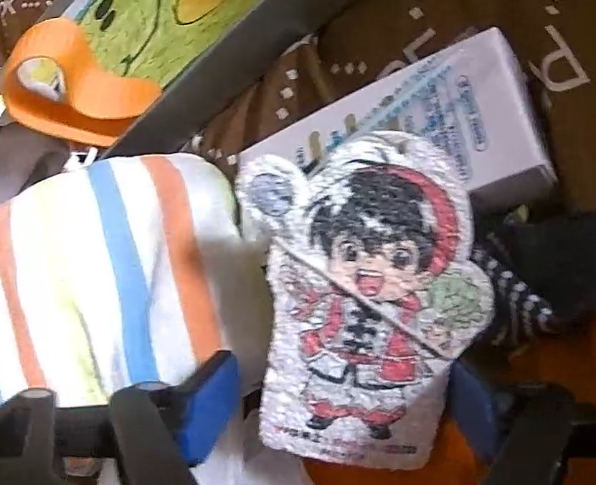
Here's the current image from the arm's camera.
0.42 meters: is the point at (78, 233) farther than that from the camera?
no
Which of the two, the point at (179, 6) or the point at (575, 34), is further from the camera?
point at (179, 6)
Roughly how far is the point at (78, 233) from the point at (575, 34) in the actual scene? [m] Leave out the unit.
0.192
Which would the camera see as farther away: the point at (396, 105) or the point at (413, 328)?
point at (396, 105)
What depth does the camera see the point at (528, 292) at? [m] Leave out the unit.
0.137
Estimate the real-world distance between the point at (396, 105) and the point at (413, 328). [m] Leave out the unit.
0.076
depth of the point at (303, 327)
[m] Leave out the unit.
0.144
